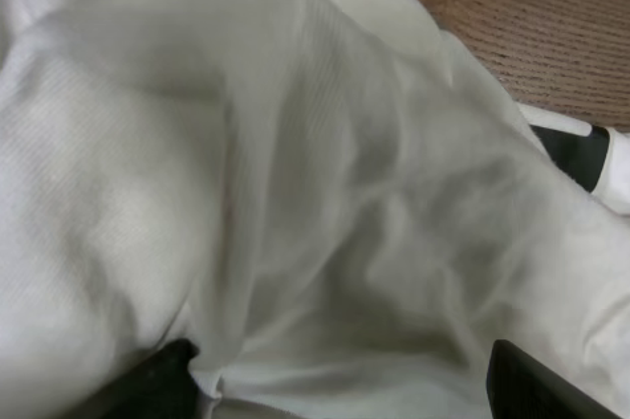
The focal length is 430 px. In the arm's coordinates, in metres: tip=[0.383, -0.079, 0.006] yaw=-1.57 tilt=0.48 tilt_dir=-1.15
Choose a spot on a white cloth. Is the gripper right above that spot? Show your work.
White cloth: pixel (238, 169)
Where the gripper would land: (307, 321)
Error right in the image ~ -0.016 m
Error up in the image ~ 0.041 m
Image right, in the arm's axes = (cos(yaw), sin(yaw)) = (cos(-1.57), sin(-1.57)) = (0.001, -1.000)
Image up, in the arm's axes = (-sin(yaw), cos(yaw)) = (1.000, 0.001)
Move = error right * image right + error up * image up = -0.016 * (0.001, -1.000) + 0.041 * (1.000, 0.001) = (0.041, 0.016) m
Goal = tip + move = (0.383, -0.079) + (0.041, 0.016) = (0.424, -0.063) m
Distance to move = sqrt(0.041**2 + 0.016**2) = 0.044 m
Lined up (within 0.02 m)? 0.044 >= 0.02, so no
